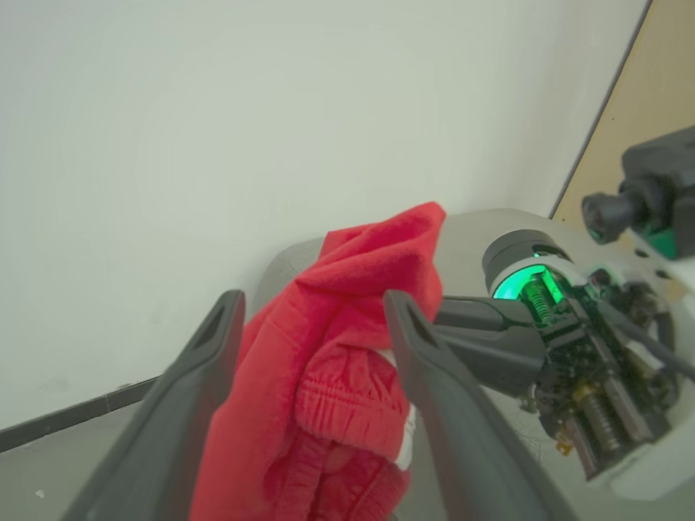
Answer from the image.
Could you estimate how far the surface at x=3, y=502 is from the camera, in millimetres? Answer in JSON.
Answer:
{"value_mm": 468}
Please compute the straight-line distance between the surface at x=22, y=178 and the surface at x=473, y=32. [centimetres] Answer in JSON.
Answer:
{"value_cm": 90.1}
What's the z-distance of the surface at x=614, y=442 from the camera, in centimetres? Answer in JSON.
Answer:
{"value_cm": 12.3}
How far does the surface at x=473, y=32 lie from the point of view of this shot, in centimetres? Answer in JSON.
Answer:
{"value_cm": 80.3}
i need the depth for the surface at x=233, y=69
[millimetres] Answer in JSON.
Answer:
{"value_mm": 504}
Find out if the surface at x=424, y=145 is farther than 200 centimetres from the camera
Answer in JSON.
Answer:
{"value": false}
